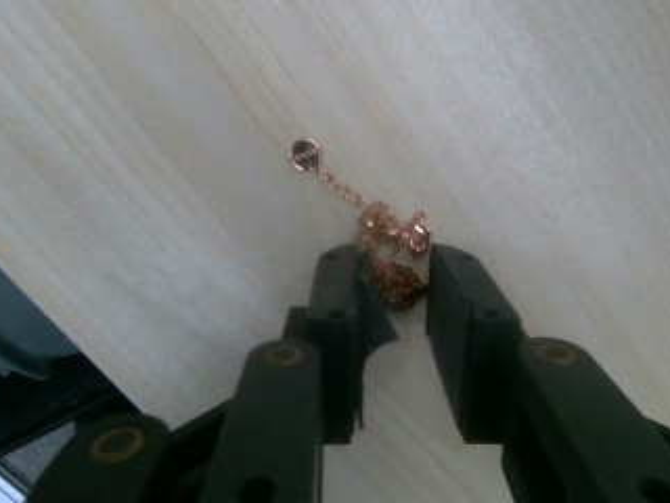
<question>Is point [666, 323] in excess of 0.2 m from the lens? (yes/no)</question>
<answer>no</answer>
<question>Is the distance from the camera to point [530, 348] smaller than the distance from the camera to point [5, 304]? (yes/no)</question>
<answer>yes</answer>
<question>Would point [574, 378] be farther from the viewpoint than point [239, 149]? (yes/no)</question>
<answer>no</answer>
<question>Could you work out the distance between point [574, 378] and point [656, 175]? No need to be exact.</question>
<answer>Looks like 0.07 m.</answer>
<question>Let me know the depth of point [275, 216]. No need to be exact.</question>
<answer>Estimated at 0.11 m.</answer>
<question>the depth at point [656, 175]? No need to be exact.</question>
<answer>It's roughly 0.11 m from the lens.</answer>
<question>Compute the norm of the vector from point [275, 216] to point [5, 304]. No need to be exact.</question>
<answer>It's about 0.11 m.</answer>
